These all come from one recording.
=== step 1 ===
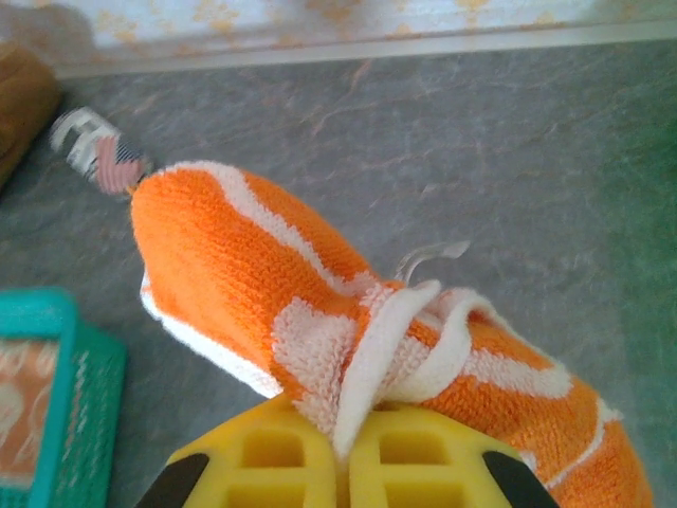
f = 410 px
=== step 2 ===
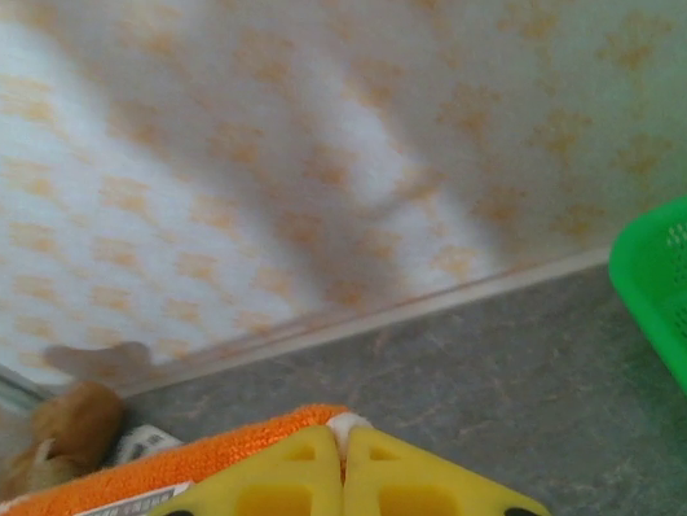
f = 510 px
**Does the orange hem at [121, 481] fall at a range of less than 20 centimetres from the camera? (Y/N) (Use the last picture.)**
Y

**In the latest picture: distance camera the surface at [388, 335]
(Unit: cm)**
Approximately 62.5 centimetres

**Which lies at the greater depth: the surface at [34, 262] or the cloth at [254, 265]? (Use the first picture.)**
The surface at [34, 262]

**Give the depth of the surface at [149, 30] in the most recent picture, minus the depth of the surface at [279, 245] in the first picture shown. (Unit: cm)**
32.1 centimetres

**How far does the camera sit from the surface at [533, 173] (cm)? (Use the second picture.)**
Approximately 51.4 centimetres

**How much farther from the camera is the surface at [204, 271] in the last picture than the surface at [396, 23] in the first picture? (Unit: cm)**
17.7 centimetres

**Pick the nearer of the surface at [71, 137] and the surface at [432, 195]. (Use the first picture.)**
The surface at [432, 195]

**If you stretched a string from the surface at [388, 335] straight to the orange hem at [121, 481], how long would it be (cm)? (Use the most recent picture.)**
Approximately 52.2 centimetres

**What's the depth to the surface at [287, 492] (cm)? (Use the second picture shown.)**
Approximately 7.1 centimetres

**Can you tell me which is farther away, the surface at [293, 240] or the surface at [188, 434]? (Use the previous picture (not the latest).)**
The surface at [188, 434]

